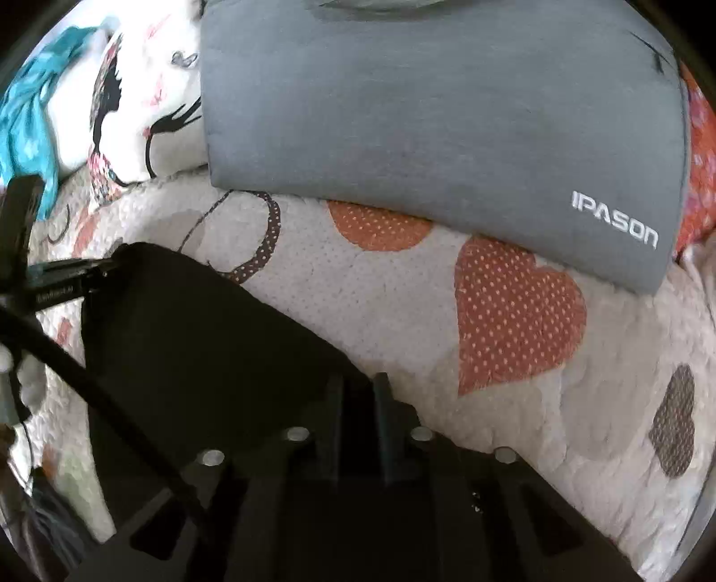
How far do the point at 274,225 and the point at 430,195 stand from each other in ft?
0.347

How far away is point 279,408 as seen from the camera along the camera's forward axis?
121 mm

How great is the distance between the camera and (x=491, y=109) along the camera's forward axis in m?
0.104

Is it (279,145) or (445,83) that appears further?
(279,145)

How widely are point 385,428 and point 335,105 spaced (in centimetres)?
17.3

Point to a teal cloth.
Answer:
(27, 117)

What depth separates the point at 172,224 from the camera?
0.702 ft

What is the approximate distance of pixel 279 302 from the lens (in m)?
0.152

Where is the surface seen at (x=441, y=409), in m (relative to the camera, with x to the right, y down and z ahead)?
(0.040, 0.046, 0.115)

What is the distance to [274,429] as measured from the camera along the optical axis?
116 mm

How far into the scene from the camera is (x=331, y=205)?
17.8 cm

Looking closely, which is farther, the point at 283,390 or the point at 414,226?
the point at 414,226

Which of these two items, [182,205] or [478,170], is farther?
[182,205]

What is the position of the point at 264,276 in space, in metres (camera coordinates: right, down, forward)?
(-0.055, -0.020, 0.162)

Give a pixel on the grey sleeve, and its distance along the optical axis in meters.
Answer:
[425, 99], 0.116 meters

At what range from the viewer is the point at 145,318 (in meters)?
0.155

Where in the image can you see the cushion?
(134, 103)

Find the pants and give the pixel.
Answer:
(188,340)

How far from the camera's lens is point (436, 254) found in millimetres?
149

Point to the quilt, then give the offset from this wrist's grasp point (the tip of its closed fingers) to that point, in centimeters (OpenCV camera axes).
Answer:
(403, 323), offset (2.4, -2.9, 0.6)

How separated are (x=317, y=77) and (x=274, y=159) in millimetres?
69

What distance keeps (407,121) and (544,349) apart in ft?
0.477
